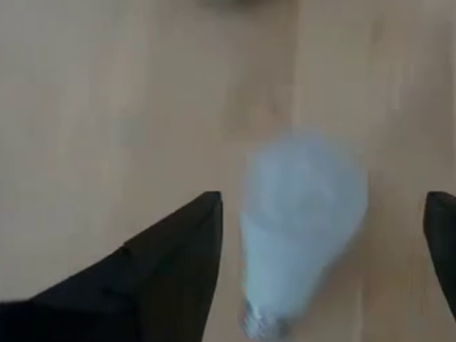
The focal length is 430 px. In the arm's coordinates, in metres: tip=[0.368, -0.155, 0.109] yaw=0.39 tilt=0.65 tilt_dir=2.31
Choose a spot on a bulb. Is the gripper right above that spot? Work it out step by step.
Bulb: pixel (308, 183)
Spot straight below the gripper: (361, 229)
Error right in the picture ≈ -0.018 m
Error up in the picture ≈ 0.018 m
Picture right, in the arm's axes = (cos(yaw), sin(yaw)) = (cos(0.39), sin(0.39)) = (0.925, 0.380)
Picture up, in the arm's axes = (-sin(yaw), cos(yaw)) = (-0.380, 0.925)
Move = error right × picture right + error up × picture up = -0.018 × (0.925, 0.380) + 0.018 × (-0.380, 0.925) = (-0.023, 0.010) m
Target = tip + move = (0.368, -0.155) + (-0.023, 0.010) = (0.345, -0.145) m
Distance to move = √((-0.023)² + 0.010²) = 0.025 m
Lined up (within 0.02 m)? 0.025 ≥ 0.02, so no
